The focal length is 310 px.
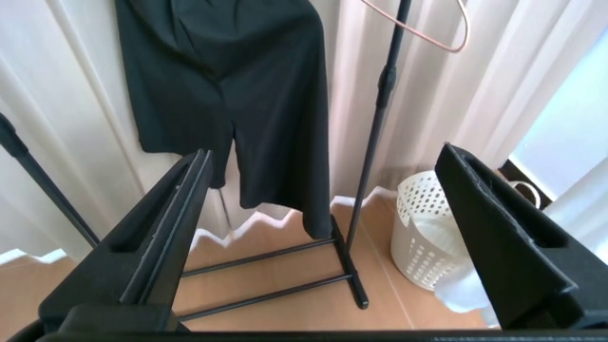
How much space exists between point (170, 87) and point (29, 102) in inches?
15.00

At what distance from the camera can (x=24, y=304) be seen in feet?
3.63

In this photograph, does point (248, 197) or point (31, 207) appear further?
point (31, 207)

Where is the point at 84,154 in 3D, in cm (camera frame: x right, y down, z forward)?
(-60.3, -4.3, 85.8)

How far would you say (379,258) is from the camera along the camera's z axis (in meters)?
1.23

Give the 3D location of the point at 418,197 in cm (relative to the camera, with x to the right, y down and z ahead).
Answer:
(46.2, 10.6, 120.6)

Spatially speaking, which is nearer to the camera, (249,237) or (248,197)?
(248,197)

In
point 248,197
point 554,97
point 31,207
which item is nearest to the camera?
point 248,197

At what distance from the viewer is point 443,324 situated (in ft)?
3.49

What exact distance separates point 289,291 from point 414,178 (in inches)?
24.27

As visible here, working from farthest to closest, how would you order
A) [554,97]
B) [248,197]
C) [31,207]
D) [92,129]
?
[554,97] → [31,207] → [92,129] → [248,197]

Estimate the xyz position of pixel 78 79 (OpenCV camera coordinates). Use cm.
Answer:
(-51.1, -20.9, 70.8)

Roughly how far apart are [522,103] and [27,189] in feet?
5.82

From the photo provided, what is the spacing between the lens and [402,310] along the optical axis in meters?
1.09

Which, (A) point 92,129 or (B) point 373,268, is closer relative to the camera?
(A) point 92,129

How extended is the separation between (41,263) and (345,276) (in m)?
1.19

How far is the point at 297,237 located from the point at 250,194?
0.70 m

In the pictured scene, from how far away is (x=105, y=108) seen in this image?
77.1 cm

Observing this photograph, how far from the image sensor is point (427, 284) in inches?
43.31

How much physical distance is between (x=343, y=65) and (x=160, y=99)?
1.719 ft

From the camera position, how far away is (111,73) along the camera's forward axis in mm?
706

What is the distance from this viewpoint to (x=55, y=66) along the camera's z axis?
0.68 metres

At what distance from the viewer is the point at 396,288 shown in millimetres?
1145
